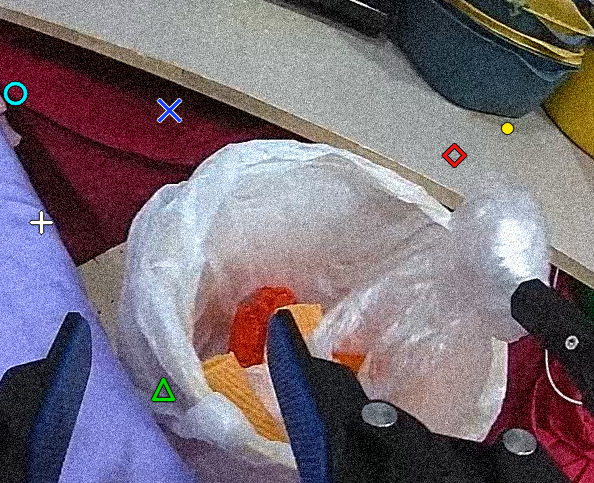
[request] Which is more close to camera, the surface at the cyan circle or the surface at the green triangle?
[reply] The surface at the green triangle is closer to the camera.
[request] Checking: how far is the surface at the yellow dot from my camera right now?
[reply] Roughly 507 mm.
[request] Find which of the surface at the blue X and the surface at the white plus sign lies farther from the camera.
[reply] The more distant is the surface at the blue X.
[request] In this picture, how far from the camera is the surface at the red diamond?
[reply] Roughly 429 mm from the viewpoint.
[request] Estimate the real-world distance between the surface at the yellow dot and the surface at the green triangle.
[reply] Straight line: 452 mm.
